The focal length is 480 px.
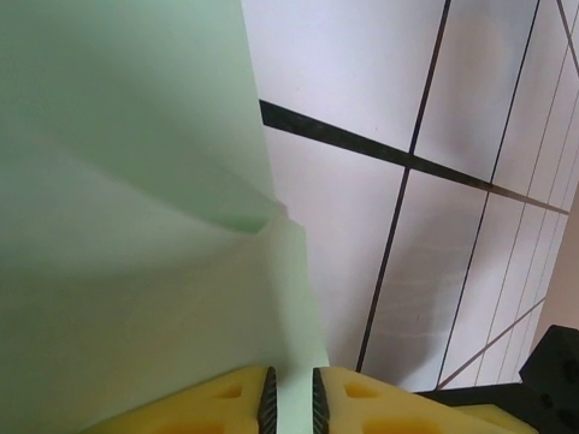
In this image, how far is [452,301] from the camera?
0.699 ft

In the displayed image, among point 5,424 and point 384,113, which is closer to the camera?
point 5,424

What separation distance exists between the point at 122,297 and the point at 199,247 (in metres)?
0.015

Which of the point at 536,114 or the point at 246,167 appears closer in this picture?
the point at 246,167

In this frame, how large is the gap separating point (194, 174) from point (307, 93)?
3.0 centimetres

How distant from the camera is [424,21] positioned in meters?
0.122

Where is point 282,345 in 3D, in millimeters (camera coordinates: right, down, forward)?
(-2, 28, 105)

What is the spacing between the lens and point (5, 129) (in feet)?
0.162

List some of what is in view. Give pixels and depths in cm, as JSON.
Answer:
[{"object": "paper", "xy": [84, 165], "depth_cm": 5.7}]

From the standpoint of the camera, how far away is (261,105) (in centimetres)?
8.1

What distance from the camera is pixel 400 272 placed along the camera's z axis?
15.2cm

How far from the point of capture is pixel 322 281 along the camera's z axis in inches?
4.43

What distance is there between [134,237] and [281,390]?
5.9cm

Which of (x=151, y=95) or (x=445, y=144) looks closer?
(x=151, y=95)

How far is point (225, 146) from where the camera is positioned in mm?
76

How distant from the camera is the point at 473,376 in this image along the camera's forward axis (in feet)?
0.992

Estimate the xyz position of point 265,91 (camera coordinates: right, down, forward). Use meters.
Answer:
(-0.004, -0.021, 0.080)

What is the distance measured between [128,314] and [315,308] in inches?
2.12
